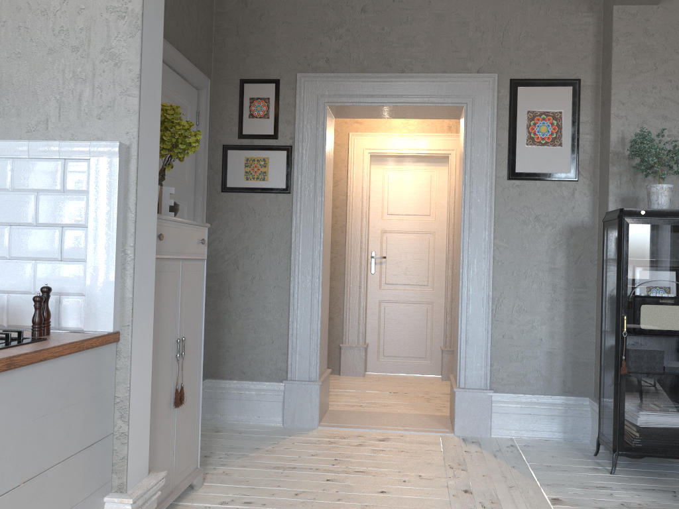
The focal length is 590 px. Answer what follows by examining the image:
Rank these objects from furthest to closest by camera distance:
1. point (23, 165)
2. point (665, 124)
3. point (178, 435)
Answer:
point (665, 124)
point (178, 435)
point (23, 165)

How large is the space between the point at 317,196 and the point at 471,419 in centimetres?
180

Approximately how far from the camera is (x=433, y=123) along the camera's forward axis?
18.9 ft

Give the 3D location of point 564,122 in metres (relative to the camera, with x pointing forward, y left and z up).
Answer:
(3.87, -1.32, 0.87)

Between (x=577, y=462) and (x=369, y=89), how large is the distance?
8.79ft

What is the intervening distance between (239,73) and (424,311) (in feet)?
9.76

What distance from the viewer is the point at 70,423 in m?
1.80

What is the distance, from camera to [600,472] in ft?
10.7

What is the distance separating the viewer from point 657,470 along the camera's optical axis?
3297 mm

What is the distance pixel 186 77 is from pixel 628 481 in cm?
340

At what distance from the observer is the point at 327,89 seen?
4.00 m

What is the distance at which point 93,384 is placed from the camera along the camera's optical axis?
192 cm

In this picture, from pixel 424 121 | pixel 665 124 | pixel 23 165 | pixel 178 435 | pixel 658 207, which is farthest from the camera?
pixel 424 121

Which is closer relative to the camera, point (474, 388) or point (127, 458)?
point (127, 458)

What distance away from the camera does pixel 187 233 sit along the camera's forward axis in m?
2.65

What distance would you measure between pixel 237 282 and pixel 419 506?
1995mm

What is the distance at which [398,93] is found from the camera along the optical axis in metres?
3.96

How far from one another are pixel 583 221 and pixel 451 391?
1.48 m

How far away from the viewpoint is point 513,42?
392 cm

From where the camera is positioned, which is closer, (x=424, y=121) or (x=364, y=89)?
(x=364, y=89)

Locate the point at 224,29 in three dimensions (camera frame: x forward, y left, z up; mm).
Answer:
(4086, 977, 1566)

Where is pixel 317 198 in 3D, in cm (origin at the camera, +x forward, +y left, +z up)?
(400, 32, 38)

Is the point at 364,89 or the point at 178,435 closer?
the point at 178,435
